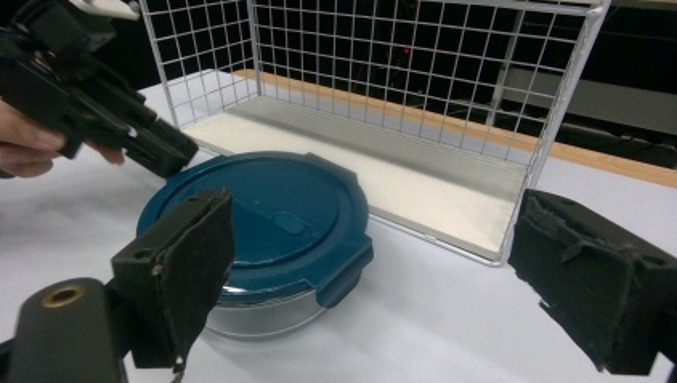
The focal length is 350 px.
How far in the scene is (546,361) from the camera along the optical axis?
0.726 ft

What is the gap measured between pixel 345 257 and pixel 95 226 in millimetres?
252

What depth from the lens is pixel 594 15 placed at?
0.18 meters

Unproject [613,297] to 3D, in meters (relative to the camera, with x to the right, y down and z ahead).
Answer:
(0.052, 0.020, 0.066)

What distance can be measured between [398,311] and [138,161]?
22.1 cm

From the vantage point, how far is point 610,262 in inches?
2.59

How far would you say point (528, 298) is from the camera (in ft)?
0.85

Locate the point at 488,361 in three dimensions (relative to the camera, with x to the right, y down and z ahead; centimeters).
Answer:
(9.5, 10.8, 22.0)

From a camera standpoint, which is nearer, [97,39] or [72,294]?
[72,294]

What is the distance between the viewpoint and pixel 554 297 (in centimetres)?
8.1

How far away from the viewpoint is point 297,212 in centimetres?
22.7

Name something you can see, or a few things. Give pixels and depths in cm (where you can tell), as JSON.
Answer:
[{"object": "white wire rack", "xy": [400, 77]}, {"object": "teal clip-on lid", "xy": [271, 215], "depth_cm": 22.4}]

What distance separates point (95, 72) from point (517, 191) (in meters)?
0.39

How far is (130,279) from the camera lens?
62 millimetres

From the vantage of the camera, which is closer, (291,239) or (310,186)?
(291,239)

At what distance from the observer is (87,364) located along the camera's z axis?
0.05m

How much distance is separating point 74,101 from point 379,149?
0.954 feet

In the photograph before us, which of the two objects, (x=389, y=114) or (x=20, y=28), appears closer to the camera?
(x=20, y=28)
